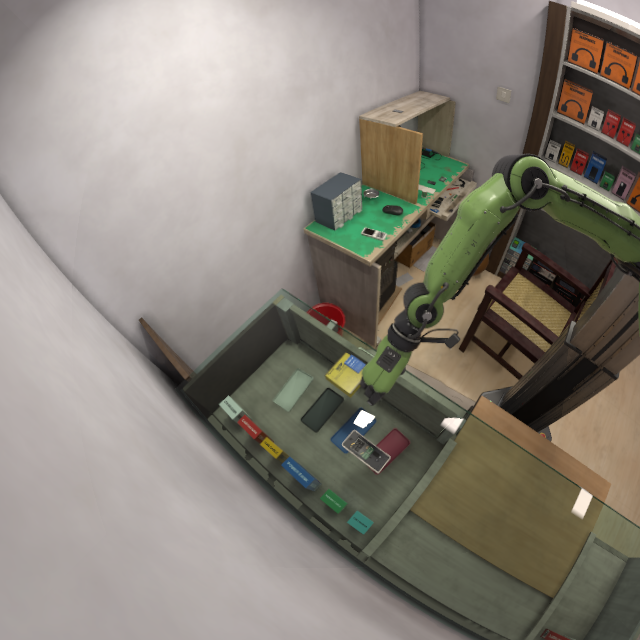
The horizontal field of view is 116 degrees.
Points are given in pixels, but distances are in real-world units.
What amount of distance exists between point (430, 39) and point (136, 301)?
2.124 m

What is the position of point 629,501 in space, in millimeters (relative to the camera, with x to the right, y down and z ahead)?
(2034, 1193, 1100)

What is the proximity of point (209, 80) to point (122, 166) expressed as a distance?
1.295 ft

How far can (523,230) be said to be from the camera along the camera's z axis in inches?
83.73

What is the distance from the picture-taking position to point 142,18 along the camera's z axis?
1.593 feet

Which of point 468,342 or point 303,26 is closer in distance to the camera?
point 303,26

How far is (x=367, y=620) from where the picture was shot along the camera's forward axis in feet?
1.224

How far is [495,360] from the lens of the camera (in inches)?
72.86

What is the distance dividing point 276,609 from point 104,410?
357 millimetres

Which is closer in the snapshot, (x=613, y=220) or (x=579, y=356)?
(x=613, y=220)

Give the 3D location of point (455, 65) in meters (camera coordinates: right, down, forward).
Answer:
(0.811, -1.524, 1.338)

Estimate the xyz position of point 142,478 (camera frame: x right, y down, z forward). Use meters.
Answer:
(-0.220, 0.197, 0.316)

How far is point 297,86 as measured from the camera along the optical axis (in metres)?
1.035

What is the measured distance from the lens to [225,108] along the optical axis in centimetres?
88.6

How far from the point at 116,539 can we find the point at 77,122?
0.942 metres

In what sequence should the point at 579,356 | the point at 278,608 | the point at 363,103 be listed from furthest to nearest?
the point at 363,103, the point at 579,356, the point at 278,608

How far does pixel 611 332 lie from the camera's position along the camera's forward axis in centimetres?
68.8

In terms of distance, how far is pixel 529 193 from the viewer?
14.76 inches

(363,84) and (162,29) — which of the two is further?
(363,84)

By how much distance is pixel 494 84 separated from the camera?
4.179 ft

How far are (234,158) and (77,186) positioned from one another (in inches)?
22.76

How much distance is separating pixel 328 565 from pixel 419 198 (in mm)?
1704

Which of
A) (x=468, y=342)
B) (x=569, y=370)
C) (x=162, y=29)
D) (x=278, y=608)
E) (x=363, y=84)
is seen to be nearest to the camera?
(x=278, y=608)
